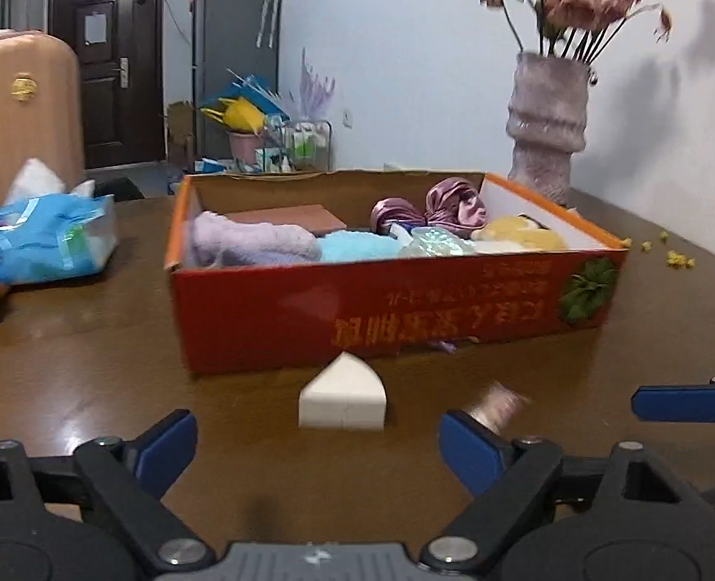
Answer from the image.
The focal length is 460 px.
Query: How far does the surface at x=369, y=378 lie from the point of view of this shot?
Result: About 23.9 cm
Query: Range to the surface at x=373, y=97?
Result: About 170.0 cm
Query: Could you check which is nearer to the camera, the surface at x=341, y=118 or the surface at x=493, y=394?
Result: The surface at x=493, y=394
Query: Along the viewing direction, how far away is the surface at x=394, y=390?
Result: About 26.5 cm
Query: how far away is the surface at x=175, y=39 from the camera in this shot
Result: About 385.9 cm
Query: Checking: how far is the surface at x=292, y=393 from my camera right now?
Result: About 25.5 cm
